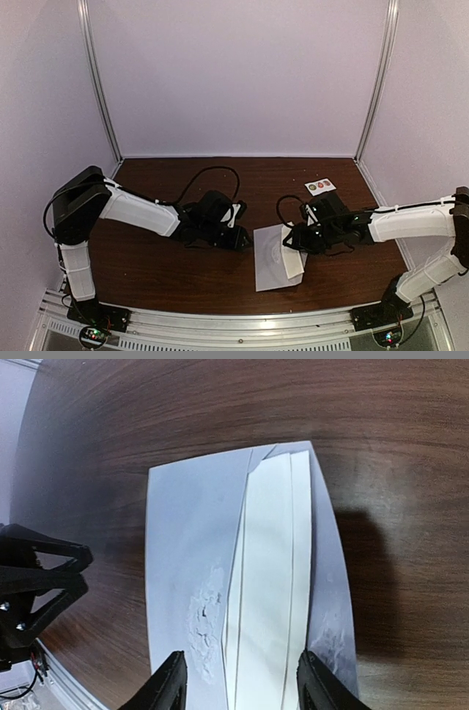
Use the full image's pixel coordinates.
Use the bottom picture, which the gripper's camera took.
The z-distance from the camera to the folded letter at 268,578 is 13.1 cm.
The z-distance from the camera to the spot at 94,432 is 22.8 cm.
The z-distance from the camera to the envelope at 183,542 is 16.5 cm.
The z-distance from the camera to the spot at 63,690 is 31.5 cm.
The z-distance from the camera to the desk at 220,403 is 15.2 cm.
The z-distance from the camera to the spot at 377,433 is 10.8 cm.
